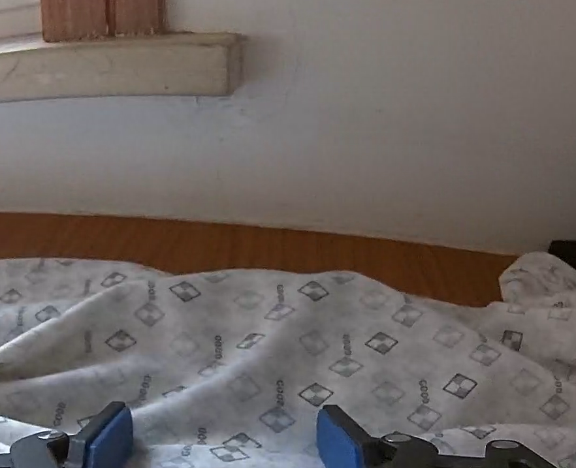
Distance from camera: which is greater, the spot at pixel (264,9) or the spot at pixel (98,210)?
the spot at pixel (98,210)

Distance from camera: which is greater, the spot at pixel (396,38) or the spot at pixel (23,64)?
the spot at pixel (396,38)

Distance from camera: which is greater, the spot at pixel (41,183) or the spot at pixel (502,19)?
the spot at pixel (41,183)

